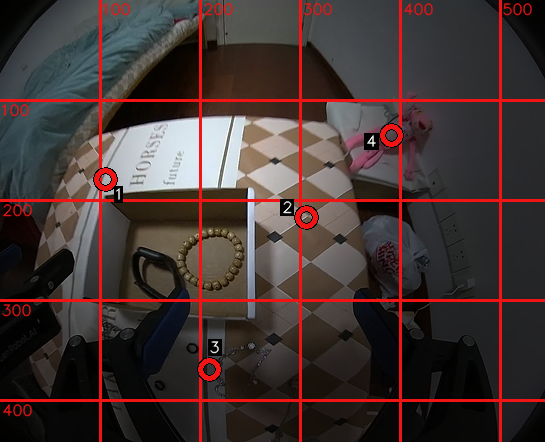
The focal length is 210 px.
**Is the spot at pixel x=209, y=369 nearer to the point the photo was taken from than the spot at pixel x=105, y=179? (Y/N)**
Y

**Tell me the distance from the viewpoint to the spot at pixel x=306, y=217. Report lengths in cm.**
26.8 centimetres

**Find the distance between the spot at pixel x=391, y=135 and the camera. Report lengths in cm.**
61.2 centimetres

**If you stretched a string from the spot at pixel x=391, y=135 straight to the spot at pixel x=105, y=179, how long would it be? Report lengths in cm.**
83.8 centimetres

